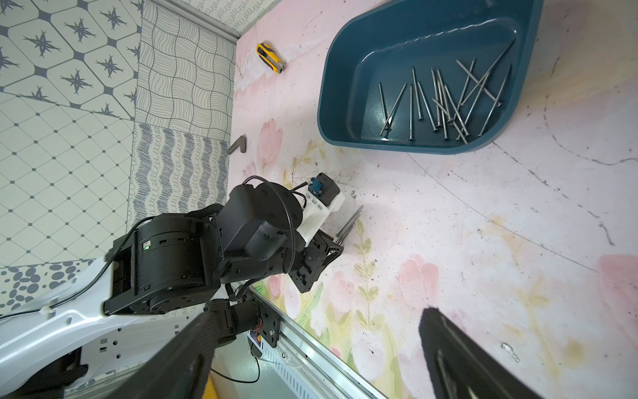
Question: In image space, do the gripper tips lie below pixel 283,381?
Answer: No

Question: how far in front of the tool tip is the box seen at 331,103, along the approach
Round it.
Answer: About 0.32 meters

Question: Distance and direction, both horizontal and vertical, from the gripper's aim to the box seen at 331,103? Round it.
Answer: Right by 0.02 meters / up by 0.05 meters

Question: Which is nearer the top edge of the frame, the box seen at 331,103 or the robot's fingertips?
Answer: The box seen at 331,103

